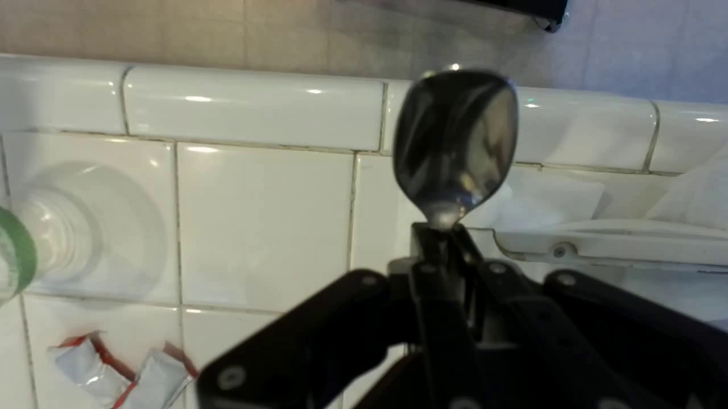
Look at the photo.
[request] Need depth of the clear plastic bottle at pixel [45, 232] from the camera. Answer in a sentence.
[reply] The camera sees the clear plastic bottle at pixel [45, 232] at a depth of 27.3 cm.
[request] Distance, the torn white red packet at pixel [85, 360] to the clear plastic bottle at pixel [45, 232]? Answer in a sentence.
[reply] The segment joining the torn white red packet at pixel [85, 360] and the clear plastic bottle at pixel [45, 232] has a length of 9.0 cm.
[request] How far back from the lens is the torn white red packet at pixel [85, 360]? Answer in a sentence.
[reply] The distance between the lens and the torn white red packet at pixel [85, 360] is 28.3 cm.
